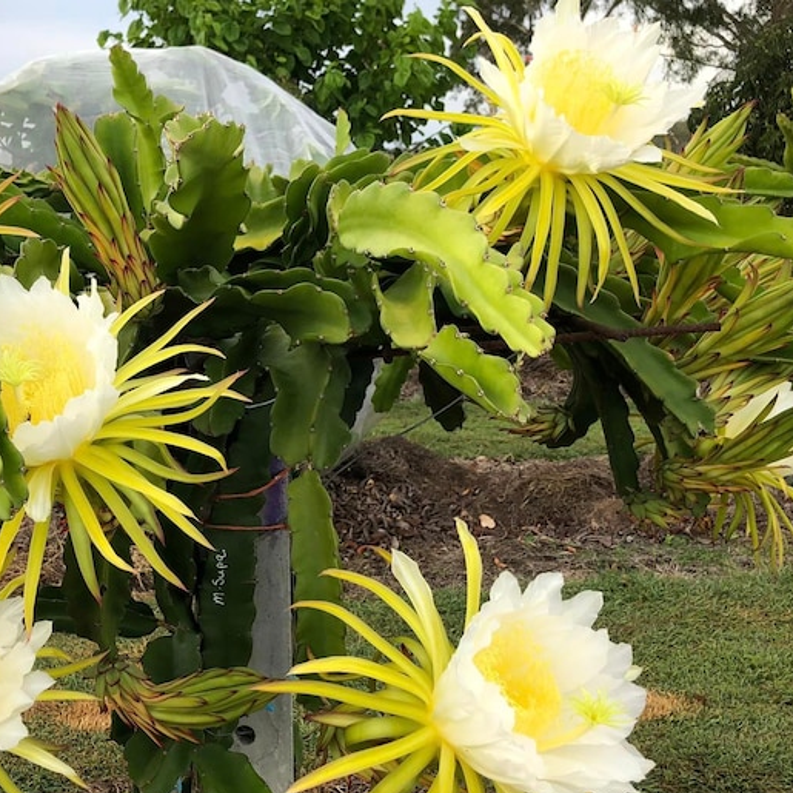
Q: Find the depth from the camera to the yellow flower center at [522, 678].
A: 1.26 metres.
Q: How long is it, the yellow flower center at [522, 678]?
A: 0.10 metres.
